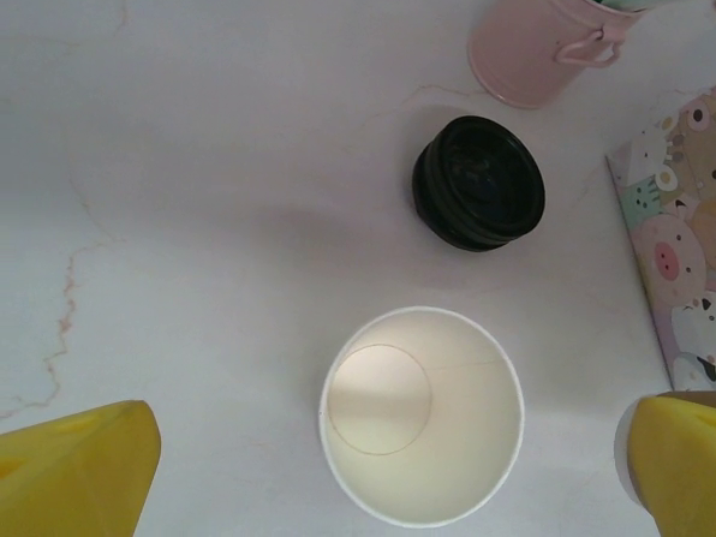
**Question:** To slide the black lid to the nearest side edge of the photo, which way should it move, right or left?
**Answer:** right

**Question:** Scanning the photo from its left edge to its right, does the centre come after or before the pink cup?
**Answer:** before

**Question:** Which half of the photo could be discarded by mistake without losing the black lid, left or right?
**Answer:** left

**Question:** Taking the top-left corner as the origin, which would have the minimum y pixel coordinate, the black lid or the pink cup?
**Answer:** the pink cup

